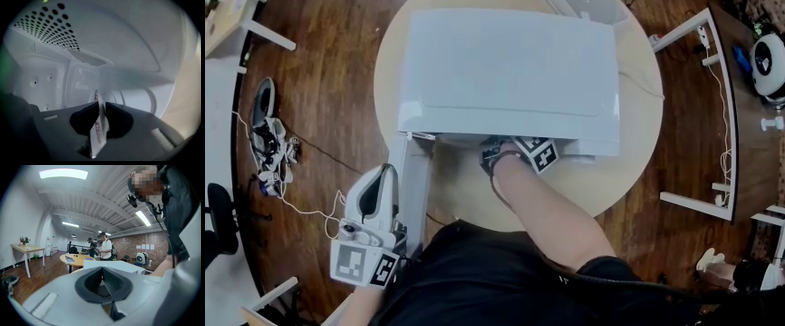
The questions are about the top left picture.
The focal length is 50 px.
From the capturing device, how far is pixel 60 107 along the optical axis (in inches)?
7.40
